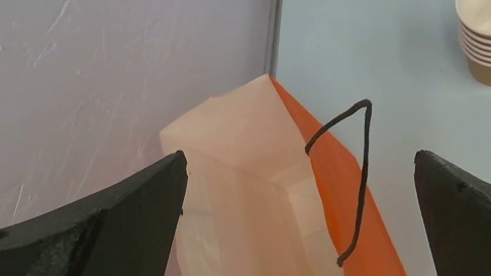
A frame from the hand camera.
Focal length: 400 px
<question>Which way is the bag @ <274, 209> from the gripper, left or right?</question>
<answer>Left.</answer>
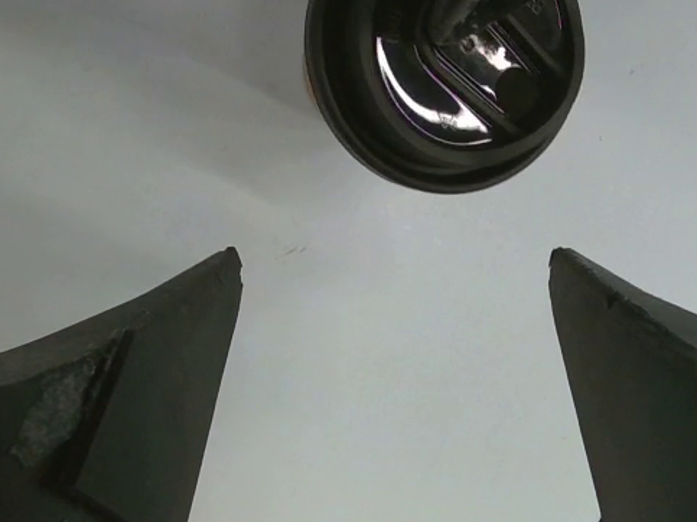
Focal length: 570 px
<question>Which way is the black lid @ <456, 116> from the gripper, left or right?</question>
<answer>Right.</answer>
